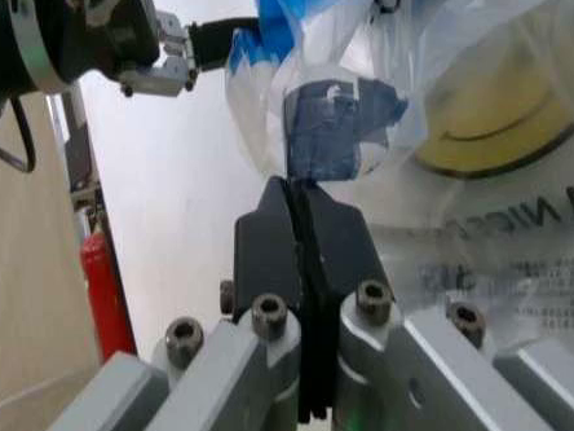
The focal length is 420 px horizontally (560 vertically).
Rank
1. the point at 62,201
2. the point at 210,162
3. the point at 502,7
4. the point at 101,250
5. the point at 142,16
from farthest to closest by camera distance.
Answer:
the point at 62,201, the point at 101,250, the point at 210,162, the point at 502,7, the point at 142,16

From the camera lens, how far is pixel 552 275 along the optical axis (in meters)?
0.34

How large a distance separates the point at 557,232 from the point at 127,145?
26.97 inches

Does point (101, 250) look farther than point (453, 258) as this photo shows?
Yes

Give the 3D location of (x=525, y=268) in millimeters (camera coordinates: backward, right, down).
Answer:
(-350, 186, 31)

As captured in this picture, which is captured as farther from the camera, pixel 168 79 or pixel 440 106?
pixel 440 106

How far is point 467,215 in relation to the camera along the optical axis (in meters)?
0.37

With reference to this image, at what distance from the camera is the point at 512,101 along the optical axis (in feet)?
1.07

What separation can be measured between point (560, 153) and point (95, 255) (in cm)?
89.0

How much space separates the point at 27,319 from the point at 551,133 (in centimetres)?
208.8

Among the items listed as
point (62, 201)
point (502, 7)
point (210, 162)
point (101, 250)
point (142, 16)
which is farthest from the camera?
point (62, 201)

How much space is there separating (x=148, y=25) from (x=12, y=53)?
0.224 feet

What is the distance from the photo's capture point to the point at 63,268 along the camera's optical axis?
192.8cm

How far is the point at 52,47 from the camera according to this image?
19.9 centimetres

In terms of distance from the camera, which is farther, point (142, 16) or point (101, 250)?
point (101, 250)

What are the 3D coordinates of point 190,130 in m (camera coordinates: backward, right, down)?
(-0.637, -0.150, -0.099)

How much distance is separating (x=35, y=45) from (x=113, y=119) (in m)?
0.65

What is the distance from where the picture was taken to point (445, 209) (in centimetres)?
38.4

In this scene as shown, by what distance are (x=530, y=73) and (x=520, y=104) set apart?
0.059 ft

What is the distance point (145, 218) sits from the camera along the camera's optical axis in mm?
782

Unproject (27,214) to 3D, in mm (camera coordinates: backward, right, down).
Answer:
(-1840, -1203, -3)

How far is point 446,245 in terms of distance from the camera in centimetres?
39.0

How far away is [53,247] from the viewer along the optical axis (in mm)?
1904
